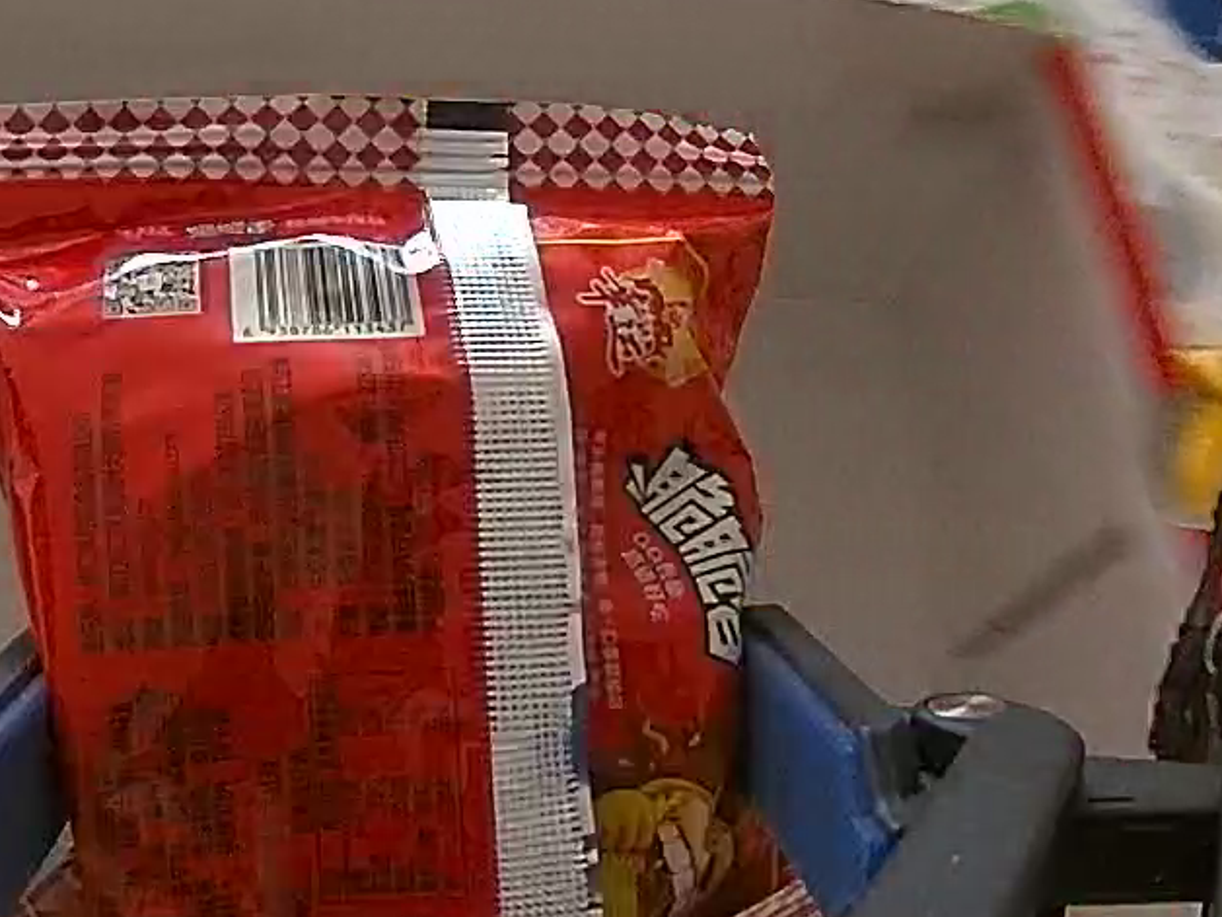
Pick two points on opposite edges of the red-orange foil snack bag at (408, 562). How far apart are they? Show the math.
Real size: about 7.1 cm
Edge pixels: (19, 569), (751, 557)
Size in the image = sqrt((751 - 19)^2 + (569 - 557)^2) = 732 px
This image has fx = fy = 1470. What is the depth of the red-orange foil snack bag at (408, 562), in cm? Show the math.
Depth = focal length * real size / size in the image = 1470 * 7.1 / 732 = 14.3 cm
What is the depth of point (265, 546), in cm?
13.2
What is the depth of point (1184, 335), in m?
0.39
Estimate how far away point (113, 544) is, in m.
0.13
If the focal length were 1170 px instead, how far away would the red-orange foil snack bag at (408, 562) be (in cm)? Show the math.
Depth = focal length * real size / size in the image = 1170 * 7.1 / 732 = 11.3 cm
